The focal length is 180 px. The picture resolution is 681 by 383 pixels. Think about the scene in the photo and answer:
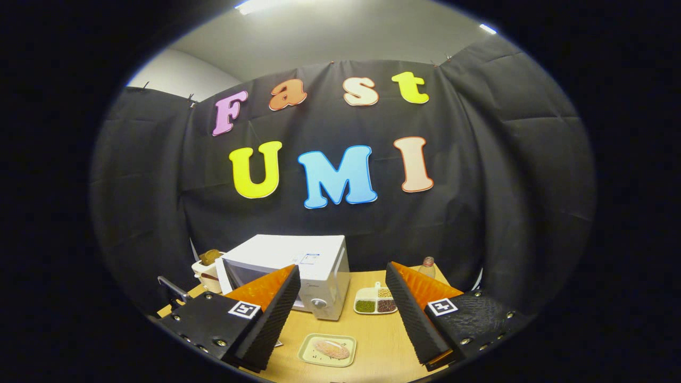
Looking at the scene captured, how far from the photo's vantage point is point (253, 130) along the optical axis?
0.789 metres

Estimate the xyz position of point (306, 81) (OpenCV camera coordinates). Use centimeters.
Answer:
(-20.2, -75.3, 77.4)

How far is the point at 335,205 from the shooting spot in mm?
801

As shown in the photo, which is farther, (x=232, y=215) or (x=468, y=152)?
(x=232, y=215)

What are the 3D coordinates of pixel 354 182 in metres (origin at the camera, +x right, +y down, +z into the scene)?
(0.063, -0.065, 0.788)

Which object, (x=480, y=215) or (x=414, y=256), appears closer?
(x=480, y=215)

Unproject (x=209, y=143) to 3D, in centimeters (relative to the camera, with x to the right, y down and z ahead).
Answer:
(-81.6, -36.0, 78.4)

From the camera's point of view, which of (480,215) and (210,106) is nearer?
(480,215)

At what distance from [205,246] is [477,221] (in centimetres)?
151.0

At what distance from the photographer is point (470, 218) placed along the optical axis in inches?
26.24

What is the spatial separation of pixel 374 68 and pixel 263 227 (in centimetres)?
123.3

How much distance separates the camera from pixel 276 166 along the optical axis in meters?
0.794

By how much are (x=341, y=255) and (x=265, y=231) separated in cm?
49.3

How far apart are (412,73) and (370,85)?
0.311m

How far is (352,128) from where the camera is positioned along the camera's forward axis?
77.8 cm

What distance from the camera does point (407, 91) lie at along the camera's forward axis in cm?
73.6

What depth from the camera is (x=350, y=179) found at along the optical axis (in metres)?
0.788

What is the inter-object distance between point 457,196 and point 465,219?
14.4 centimetres

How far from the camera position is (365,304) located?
1.509ft

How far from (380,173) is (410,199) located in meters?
0.201

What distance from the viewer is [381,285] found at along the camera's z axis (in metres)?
0.579
